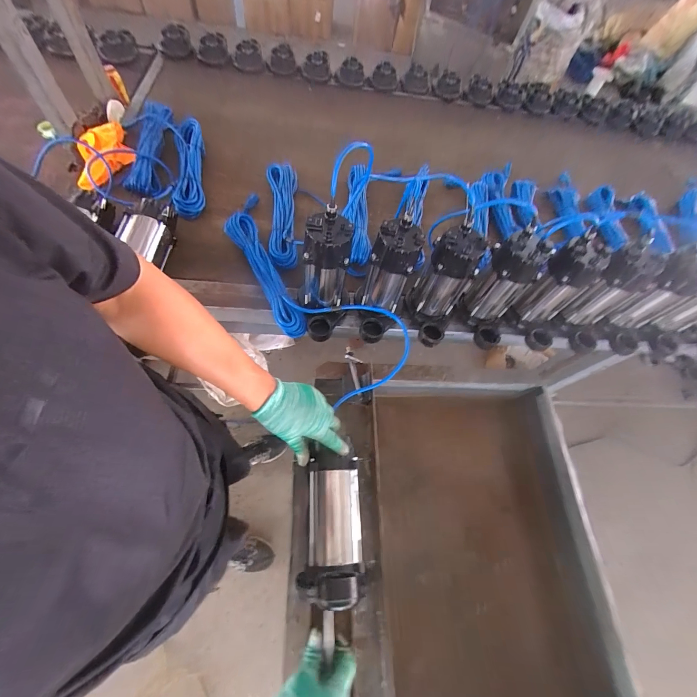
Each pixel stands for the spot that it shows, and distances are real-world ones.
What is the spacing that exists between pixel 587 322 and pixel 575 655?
68.0 centimetres

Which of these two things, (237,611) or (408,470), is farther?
(237,611)

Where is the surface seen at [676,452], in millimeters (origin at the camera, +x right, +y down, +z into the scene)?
(1572, 499, 1502)

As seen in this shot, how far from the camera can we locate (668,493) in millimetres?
1441

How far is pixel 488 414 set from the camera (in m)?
0.772

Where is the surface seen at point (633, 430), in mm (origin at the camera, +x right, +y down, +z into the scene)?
(1390, 399, 1526)

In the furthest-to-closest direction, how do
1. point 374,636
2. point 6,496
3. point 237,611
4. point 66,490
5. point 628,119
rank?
point 628,119 > point 237,611 > point 374,636 > point 66,490 > point 6,496

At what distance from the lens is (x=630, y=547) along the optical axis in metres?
1.351

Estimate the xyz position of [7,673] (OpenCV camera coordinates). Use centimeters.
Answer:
(-18.2, 17.4, 16.7)

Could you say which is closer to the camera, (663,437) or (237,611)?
(237,611)

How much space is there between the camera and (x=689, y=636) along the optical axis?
1192mm

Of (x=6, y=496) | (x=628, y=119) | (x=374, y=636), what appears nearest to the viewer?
(x=6, y=496)

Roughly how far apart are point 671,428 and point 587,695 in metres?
1.534

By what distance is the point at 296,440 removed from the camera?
0.509 meters

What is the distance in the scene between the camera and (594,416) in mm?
1548

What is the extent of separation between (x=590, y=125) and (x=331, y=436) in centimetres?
163.4

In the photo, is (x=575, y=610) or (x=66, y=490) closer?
(x=66, y=490)

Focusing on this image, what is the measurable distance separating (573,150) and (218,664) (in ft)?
7.668

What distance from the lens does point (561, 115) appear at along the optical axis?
4.170 ft

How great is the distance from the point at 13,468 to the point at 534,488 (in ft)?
2.801

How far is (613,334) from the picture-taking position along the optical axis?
31.41 inches

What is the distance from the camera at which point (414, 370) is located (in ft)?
2.360

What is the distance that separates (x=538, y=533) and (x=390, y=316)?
1.902 feet
